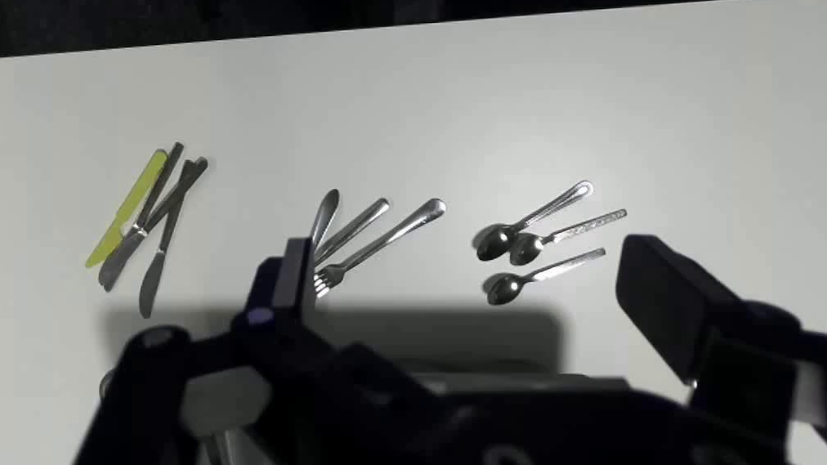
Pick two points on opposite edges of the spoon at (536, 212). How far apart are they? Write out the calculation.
Actual size ≈ 13.2 cm
Edges: (477, 253), (584, 180)
Apparent size = sqrt((584 - 477)^2 + (253 - 180)^2) = 130 px
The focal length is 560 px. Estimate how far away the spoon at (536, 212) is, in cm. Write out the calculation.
Distance = focal length * actual size / apparent size = 560 * 13.2 / 130 = 56.9 cm
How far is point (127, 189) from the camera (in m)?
0.628
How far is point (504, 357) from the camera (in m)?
0.651
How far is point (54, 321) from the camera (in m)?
0.696
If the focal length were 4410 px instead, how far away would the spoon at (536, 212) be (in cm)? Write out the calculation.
Distance = focal length * actual size / apparent size = 4410 * 13.2 / 130 = 447.8 cm
